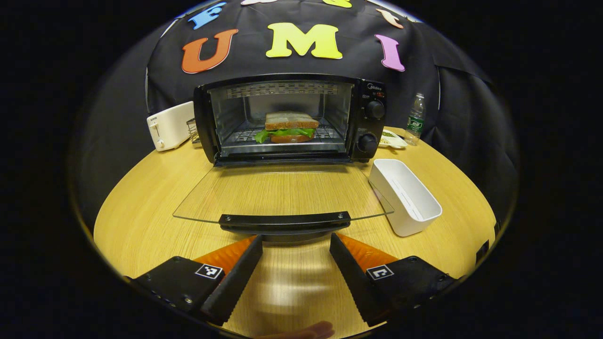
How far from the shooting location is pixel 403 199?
20.5cm

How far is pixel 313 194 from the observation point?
0.23 meters

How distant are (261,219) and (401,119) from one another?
0.85 m

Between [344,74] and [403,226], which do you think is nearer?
[403,226]

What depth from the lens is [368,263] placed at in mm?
80

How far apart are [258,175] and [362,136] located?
8.09 inches

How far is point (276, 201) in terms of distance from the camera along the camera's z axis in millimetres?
216

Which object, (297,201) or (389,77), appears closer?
(297,201)

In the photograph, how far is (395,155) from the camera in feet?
1.11

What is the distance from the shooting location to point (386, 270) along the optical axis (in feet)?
0.20

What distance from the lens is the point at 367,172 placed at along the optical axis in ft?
0.91

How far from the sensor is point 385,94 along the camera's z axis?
0.634 ft

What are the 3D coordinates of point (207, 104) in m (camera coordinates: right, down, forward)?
(-0.157, -0.132, 0.194)

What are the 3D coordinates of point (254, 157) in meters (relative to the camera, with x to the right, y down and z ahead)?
(-0.085, -0.031, 0.270)

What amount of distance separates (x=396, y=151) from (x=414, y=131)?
135mm

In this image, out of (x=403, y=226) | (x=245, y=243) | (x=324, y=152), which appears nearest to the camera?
(x=245, y=243)

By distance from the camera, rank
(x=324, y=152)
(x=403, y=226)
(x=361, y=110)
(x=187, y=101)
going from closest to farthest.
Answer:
(x=403, y=226), (x=361, y=110), (x=324, y=152), (x=187, y=101)

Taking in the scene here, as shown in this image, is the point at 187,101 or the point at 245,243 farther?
the point at 187,101

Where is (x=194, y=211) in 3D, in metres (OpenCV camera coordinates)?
(-0.165, 0.069, 0.188)

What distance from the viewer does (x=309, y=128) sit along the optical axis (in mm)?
265

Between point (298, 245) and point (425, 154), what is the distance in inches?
19.01

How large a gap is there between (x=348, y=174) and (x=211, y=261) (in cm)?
25.9

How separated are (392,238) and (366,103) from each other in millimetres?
233
